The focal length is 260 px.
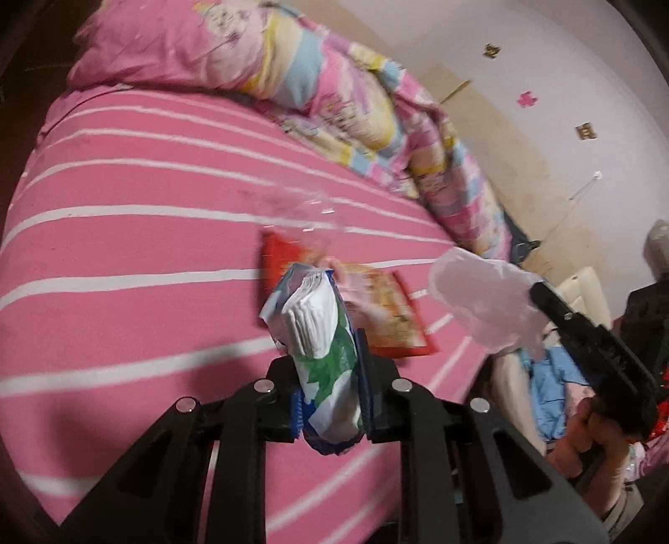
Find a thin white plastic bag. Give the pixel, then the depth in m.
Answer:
(485, 306), 0.182 m

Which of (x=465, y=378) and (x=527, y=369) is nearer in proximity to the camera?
(x=465, y=378)

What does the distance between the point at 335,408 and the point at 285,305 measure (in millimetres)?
40

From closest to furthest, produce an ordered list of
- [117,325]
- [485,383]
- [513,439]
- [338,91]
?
[513,439], [117,325], [338,91], [485,383]

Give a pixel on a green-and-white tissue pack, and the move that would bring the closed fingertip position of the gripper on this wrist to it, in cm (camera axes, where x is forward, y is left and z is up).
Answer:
[322,335], offset (-4.9, 0.3, 1.4)

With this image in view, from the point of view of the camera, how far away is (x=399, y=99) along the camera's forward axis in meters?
0.57

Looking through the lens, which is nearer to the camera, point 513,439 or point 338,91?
point 513,439

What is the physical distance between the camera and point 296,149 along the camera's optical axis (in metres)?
0.44

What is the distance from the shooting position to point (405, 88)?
554mm

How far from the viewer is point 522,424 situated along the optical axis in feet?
1.85

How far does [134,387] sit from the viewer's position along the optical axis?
0.362 ft

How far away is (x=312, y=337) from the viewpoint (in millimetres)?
79

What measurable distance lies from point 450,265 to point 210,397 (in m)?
0.21

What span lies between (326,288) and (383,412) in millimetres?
46

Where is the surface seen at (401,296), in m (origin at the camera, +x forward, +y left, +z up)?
(0.318, -0.087, -0.030)

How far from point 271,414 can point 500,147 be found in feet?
6.73

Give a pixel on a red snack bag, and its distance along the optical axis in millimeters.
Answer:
[389,318], 288 millimeters

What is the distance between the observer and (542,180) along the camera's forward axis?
124.4cm

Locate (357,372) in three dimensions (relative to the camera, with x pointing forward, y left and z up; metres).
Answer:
(0.089, -0.009, -0.036)

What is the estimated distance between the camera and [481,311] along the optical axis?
0.609ft
